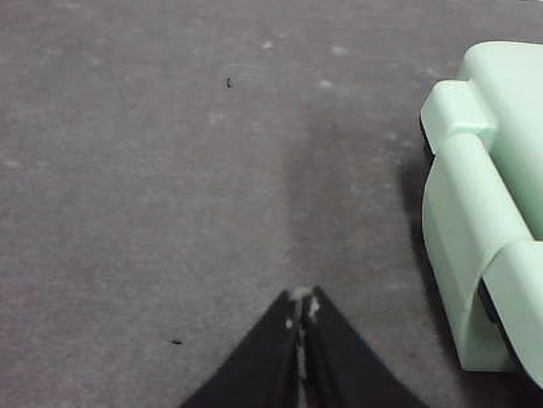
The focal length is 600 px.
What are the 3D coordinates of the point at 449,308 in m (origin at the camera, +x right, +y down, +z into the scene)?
(0.076, 0.044, 0.256)

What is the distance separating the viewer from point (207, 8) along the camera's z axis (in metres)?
0.577

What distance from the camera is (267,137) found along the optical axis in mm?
395

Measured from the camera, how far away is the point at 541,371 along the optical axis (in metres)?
0.182

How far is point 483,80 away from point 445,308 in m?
0.117

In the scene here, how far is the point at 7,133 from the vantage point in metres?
0.374

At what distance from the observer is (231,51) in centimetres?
50.1

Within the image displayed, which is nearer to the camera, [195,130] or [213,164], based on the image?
[213,164]

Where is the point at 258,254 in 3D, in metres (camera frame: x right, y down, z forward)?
(-0.007, 0.025, 0.305)

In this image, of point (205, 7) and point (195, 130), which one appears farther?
point (205, 7)

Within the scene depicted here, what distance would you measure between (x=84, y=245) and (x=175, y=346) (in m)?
0.078

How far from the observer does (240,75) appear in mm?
465

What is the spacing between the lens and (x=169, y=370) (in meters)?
0.248

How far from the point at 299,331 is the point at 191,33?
456 mm

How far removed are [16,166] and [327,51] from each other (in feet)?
0.917

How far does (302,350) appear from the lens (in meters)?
0.114

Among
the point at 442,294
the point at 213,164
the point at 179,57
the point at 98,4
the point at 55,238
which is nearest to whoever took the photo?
the point at 442,294

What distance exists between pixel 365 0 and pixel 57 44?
326 millimetres

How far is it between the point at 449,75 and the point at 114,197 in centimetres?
30.5

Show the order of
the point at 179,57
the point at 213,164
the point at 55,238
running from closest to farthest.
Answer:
the point at 55,238 < the point at 213,164 < the point at 179,57

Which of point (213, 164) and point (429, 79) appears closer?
point (213, 164)

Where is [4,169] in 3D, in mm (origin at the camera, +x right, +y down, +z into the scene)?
(-148, -20, 345)

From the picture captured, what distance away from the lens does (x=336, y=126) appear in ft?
1.356
